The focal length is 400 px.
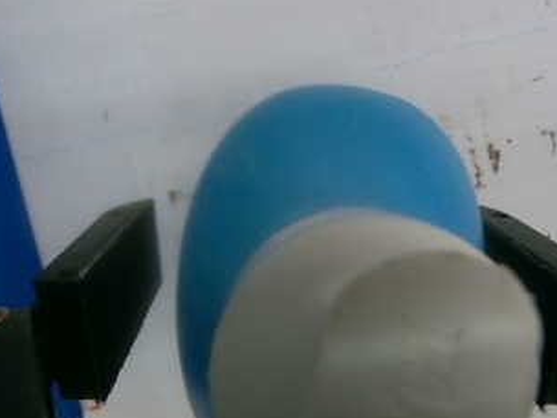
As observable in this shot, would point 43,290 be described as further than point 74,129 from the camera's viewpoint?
No

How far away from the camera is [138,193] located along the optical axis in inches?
8.72

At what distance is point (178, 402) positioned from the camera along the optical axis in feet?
0.777

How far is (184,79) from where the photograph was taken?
216 millimetres

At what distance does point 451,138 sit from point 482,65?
0.042 m

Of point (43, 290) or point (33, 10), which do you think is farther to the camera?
point (33, 10)

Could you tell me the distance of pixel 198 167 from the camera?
0.727 feet

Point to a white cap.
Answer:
(332, 257)

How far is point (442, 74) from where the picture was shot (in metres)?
0.220

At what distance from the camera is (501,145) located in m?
0.225

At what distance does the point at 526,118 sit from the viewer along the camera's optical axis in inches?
8.83

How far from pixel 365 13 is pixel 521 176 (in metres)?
0.125

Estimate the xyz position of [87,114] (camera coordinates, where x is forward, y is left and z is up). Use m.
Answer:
(0.216, 0.106, 0.052)

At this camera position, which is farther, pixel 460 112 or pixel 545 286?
pixel 460 112

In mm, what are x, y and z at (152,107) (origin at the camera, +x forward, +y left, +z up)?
(217, 69, 56)

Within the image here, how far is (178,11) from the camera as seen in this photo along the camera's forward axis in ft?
0.696

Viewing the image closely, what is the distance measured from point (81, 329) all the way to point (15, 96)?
20.0 centimetres
